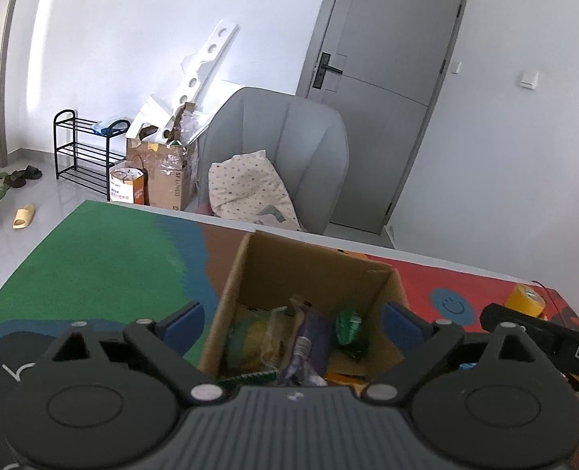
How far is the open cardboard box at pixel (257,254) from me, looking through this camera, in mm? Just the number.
294

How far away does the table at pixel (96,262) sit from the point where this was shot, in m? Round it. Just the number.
0.32

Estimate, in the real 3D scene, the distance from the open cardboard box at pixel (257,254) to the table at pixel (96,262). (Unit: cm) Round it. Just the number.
22

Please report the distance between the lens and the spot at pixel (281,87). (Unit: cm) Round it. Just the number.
166

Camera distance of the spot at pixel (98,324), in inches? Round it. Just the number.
10

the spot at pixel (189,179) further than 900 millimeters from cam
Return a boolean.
True

